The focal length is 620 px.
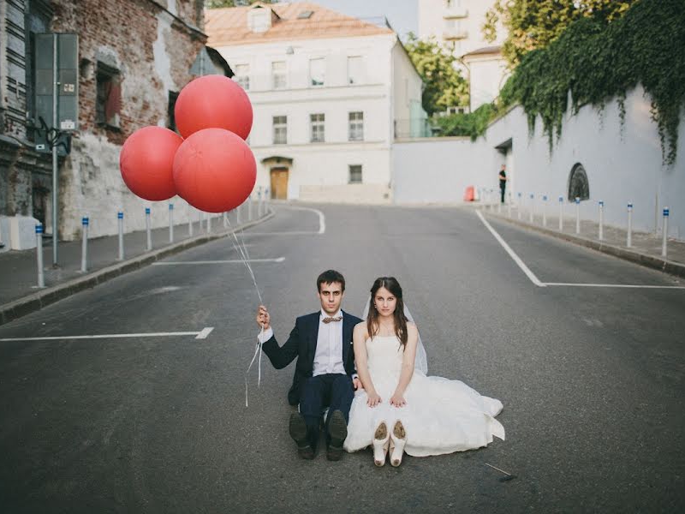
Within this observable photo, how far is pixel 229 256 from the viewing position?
45.1 ft

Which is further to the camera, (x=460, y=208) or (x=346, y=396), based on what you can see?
(x=460, y=208)

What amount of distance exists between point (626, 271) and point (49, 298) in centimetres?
974

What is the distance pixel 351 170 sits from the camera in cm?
4473

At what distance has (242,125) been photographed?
5.54m

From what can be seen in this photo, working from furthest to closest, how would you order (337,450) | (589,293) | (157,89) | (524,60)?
(524,60), (157,89), (589,293), (337,450)

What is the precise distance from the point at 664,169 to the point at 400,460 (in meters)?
14.9

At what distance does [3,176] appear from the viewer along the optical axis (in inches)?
525

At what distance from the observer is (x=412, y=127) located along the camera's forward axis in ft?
148

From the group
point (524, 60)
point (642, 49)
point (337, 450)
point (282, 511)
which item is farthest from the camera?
point (524, 60)

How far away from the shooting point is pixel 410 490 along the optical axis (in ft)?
11.6

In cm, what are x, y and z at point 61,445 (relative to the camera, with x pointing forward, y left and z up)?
(414, 188, -126)

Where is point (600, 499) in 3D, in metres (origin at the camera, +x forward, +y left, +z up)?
(3.36, -1.38, -1.30)

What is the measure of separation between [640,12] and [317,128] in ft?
99.4

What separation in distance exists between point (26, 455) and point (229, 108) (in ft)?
10.1

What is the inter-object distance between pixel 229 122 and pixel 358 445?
293cm

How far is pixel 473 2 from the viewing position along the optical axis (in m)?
65.2

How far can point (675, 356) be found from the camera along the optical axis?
6.01m

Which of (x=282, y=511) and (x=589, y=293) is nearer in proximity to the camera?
(x=282, y=511)

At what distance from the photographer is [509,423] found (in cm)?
443

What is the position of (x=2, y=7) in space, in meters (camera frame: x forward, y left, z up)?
(12.99, 7.15, 5.24)

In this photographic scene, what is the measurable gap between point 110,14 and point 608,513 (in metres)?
18.6

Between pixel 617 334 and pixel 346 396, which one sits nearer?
pixel 346 396
